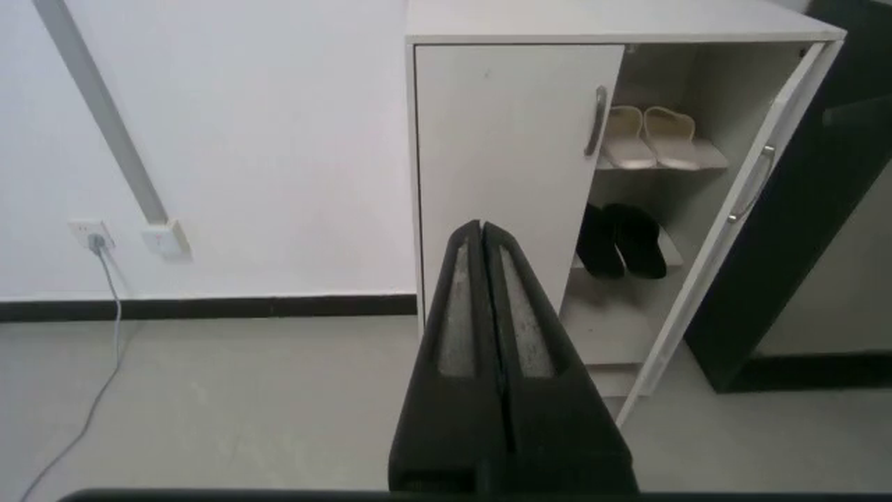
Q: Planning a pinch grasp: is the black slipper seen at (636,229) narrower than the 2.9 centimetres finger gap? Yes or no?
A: No
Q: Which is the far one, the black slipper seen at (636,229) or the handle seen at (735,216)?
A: The black slipper
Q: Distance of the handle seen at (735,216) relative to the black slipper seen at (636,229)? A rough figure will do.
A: 17 centimetres
